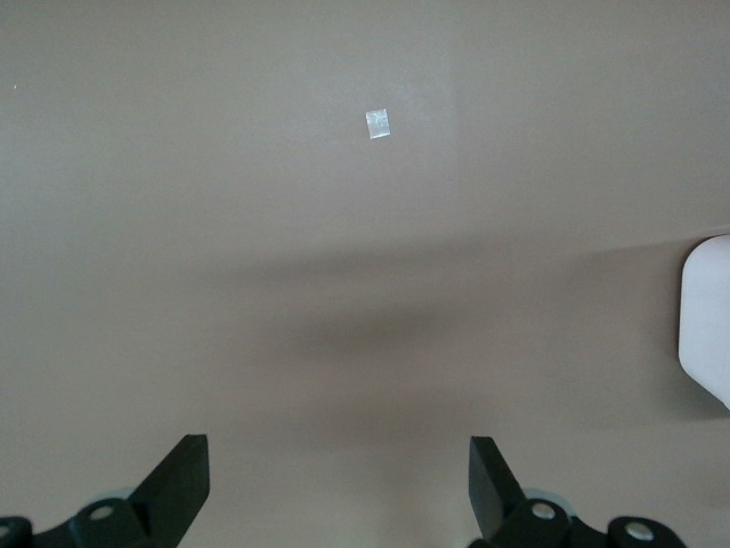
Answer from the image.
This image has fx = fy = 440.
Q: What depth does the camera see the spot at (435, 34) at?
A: About 0.484 metres.
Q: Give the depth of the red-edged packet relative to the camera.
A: I can't find the red-edged packet in this picture.
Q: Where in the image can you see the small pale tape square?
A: (376, 122)
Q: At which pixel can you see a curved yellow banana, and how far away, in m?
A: I'd need a view that shows the curved yellow banana, and this one doesn't.
